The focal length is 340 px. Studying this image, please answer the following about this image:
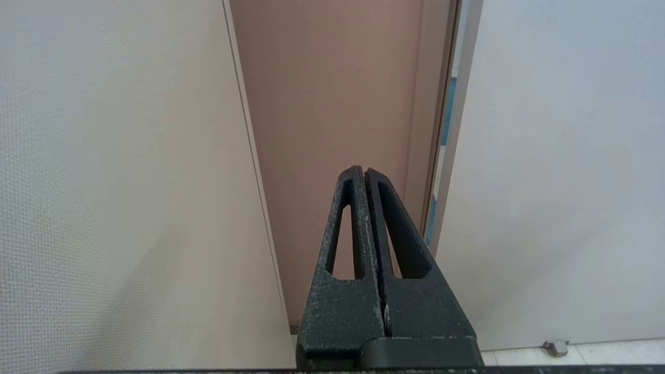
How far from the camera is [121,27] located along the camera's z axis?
0.207 metres

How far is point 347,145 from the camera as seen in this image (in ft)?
1.900

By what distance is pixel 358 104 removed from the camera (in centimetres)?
54.0

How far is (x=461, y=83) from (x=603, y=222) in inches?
14.25

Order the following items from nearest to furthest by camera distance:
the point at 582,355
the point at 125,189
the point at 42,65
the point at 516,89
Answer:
1. the point at 42,65
2. the point at 125,189
3. the point at 516,89
4. the point at 582,355

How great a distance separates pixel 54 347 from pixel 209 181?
20.2 cm

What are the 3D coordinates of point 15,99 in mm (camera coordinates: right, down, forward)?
(-133, -39, 140)

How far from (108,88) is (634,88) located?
0.583 m

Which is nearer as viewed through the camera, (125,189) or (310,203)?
(125,189)

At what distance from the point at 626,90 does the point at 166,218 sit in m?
0.566

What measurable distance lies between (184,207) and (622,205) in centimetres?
65.2

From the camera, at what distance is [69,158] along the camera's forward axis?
6.59 inches

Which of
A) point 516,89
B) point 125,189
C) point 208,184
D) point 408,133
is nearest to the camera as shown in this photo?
point 125,189

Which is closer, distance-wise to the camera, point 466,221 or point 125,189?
point 125,189

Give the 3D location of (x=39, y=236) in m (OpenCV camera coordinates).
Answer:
(-0.132, 0.020, 0.151)

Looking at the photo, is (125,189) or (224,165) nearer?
(125,189)

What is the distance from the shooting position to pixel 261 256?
0.558 meters

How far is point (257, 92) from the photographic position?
53.3 centimetres

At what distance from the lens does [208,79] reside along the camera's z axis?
0.343 m

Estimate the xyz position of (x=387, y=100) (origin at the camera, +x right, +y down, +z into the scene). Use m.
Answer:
(0.087, -0.146, 0.536)

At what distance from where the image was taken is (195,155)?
31.0cm

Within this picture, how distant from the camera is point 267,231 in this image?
609mm

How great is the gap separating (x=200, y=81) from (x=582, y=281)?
0.742 m
